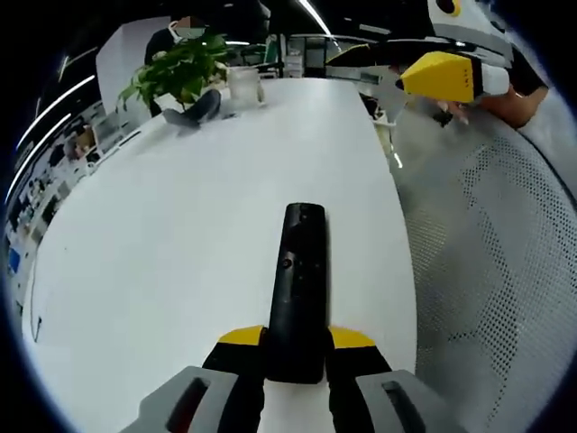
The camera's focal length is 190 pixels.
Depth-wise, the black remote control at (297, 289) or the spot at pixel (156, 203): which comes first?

The black remote control at (297, 289) is the nearer one.

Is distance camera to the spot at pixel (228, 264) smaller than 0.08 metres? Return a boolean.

False

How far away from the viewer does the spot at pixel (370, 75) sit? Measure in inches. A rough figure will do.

Depth: 154 inches.

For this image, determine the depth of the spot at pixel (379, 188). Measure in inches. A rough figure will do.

The camera is 9 inches from the spot at pixel (379, 188).

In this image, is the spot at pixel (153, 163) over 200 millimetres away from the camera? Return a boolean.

True

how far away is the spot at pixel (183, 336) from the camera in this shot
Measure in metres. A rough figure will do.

The camera is 0.12 metres from the spot at pixel (183, 336).

